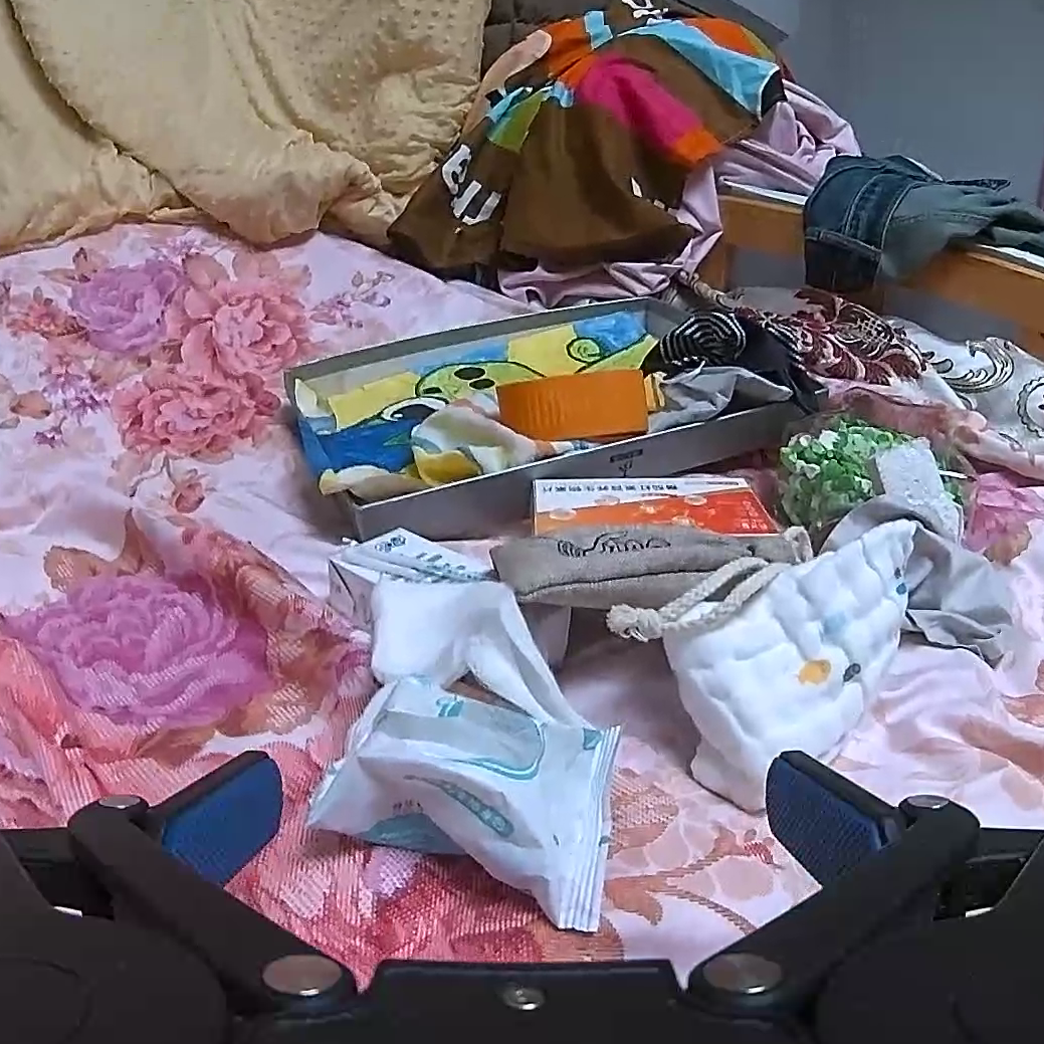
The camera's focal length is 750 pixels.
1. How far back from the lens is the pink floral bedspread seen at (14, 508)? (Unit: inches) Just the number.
15.0
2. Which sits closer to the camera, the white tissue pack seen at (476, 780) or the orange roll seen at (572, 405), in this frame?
white tissue pack
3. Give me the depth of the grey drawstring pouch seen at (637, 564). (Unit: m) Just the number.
0.314
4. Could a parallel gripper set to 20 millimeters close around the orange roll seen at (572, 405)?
no
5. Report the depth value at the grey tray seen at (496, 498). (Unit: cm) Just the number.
43.1
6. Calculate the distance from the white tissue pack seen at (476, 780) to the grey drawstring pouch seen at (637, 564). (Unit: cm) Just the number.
14.5
